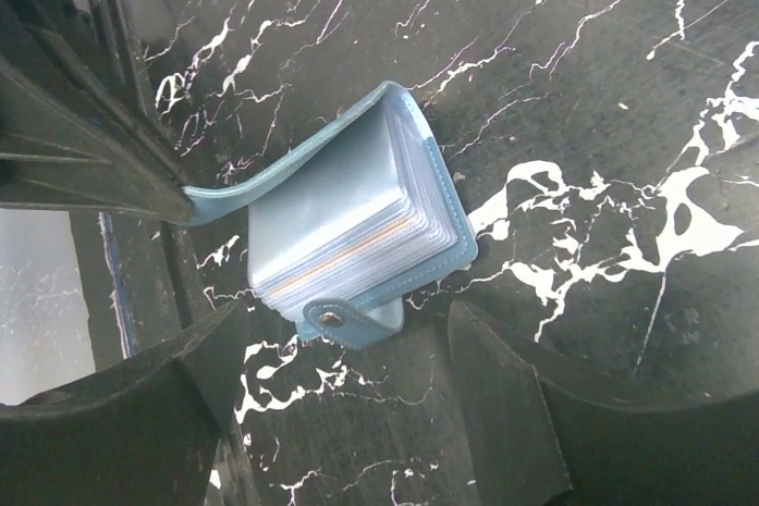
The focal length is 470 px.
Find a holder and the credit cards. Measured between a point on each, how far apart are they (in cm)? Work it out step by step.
Holder: at (437, 217), depth ≈ 17.3 cm
Credit cards: at (371, 244), depth ≈ 17.4 cm
Offset in the image plane ≈ 2.6 cm
Depth offset = 17.4 - 17.3 = 0.1 cm
Straight-line distance = √(offset in the image plane² + depth offset²) = √(2.6² + 0.1²) = 2.6 cm
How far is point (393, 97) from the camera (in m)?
0.191
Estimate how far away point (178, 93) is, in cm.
32.9
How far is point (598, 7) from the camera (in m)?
0.167
